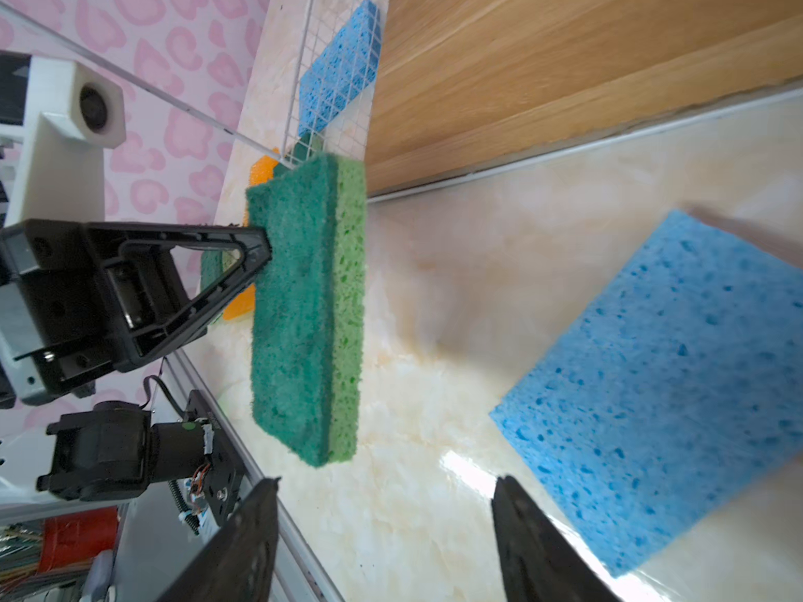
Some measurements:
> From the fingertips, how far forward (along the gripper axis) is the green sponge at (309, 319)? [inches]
2.4
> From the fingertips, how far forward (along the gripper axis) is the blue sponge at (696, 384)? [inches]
1.4
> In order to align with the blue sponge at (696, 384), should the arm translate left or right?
right
